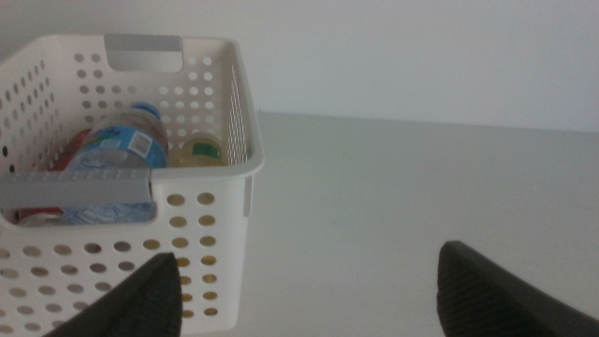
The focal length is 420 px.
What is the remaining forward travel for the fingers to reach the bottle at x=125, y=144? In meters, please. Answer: 0.199 m
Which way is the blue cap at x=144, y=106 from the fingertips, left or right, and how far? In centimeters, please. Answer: 15.8 cm to the left
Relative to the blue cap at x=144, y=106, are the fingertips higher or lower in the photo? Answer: lower
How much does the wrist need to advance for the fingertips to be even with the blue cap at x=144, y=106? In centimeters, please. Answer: 32.0 cm
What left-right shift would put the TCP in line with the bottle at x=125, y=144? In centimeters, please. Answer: 13.2 cm to the left
